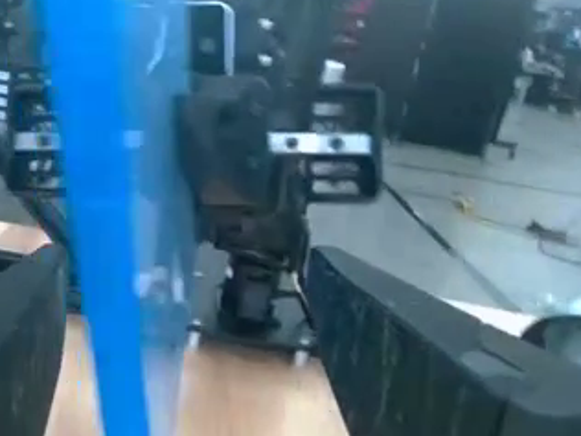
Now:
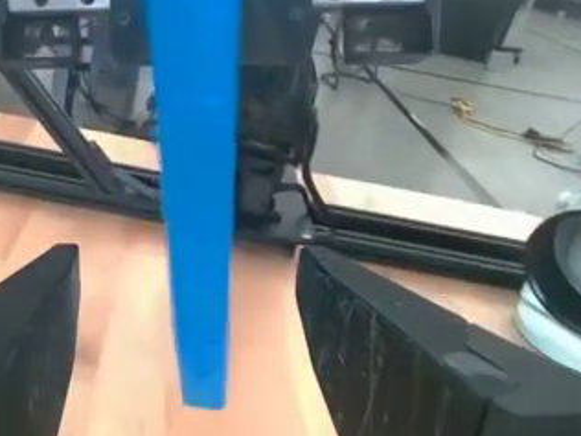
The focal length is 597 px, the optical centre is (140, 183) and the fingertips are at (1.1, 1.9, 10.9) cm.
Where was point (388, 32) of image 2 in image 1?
[343, 175]
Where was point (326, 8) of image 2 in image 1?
[286, 154]
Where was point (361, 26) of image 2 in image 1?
[318, 170]
